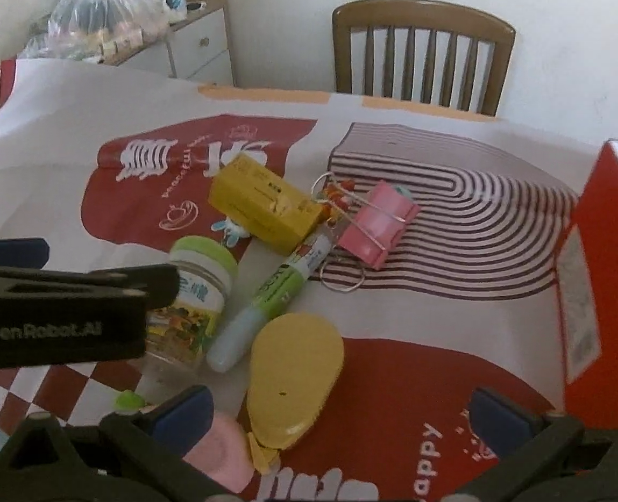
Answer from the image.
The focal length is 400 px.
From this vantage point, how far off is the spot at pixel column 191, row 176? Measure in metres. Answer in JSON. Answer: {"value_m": 0.351}
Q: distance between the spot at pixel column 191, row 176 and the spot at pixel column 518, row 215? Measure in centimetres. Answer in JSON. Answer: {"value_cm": 28.2}
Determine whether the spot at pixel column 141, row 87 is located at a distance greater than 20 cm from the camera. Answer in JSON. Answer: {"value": true}
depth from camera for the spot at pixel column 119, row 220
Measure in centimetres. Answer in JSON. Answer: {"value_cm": 31.9}
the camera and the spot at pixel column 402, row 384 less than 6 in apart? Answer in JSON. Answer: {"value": false}
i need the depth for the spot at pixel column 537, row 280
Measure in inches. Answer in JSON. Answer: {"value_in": 9.7}
